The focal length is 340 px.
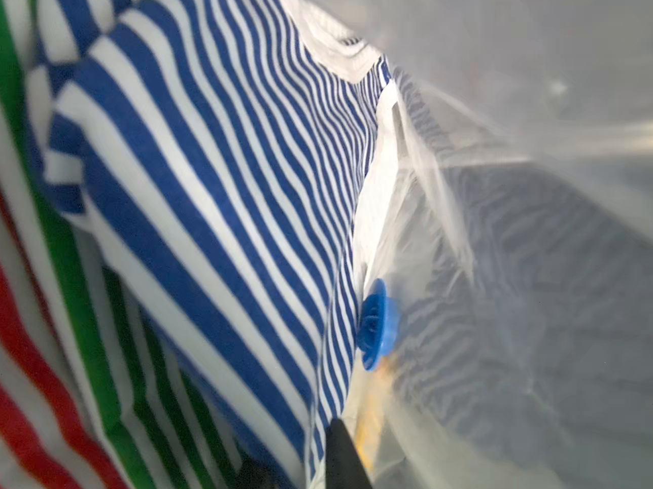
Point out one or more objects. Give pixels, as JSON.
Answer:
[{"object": "round blue valve cap", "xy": [377, 325]}]

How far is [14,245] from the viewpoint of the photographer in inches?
2.68

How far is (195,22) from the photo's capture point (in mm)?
84

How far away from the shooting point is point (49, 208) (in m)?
0.07

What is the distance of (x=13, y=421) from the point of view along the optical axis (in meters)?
0.07

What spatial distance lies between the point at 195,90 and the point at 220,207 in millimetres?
27

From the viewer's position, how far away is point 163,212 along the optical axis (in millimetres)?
71

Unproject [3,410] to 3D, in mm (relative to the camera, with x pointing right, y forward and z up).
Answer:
(-72, 71, -35)

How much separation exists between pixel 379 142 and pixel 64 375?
229mm

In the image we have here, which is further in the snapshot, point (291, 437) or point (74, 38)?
point (291, 437)

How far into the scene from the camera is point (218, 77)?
9.1 centimetres

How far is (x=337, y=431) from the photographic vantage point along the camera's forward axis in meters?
0.09

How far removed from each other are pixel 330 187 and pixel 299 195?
0.03m

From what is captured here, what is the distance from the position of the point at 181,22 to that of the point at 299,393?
0.09 metres

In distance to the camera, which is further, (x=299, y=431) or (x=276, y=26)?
(x=276, y=26)

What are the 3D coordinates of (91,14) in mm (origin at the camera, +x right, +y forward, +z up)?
(-49, 68, 45)

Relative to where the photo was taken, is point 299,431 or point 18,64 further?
point 299,431

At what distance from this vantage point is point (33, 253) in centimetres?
6.9
